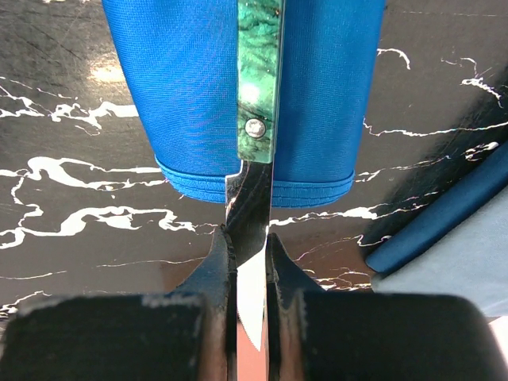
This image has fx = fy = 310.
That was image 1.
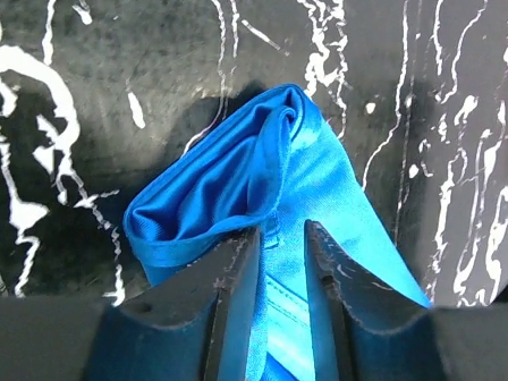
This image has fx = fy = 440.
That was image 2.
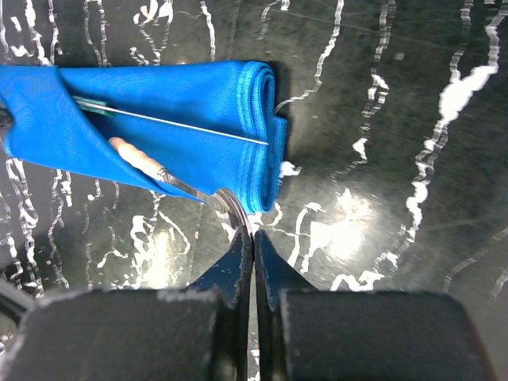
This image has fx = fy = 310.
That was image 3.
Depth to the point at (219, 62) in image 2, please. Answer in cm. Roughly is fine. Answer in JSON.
{"result_cm": 14}
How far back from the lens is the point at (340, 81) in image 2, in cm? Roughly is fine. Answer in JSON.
{"result_cm": 17}
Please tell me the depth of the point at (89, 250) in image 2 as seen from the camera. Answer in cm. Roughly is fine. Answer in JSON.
{"result_cm": 13}
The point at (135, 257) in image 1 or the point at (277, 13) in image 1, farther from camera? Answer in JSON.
{"result": "point at (135, 257) in image 1"}
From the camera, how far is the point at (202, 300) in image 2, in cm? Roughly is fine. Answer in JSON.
{"result_cm": 8}
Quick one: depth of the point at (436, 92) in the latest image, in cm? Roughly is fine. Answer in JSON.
{"result_cm": 15}
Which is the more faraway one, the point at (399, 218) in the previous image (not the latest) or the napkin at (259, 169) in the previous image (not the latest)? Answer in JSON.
{"result": "point at (399, 218) in the previous image (not the latest)"}
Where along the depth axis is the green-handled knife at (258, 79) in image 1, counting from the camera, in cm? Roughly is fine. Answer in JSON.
{"result_cm": 9}
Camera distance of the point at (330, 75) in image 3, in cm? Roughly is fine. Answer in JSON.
{"result_cm": 17}
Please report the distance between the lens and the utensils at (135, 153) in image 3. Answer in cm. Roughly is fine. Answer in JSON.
{"result_cm": 20}
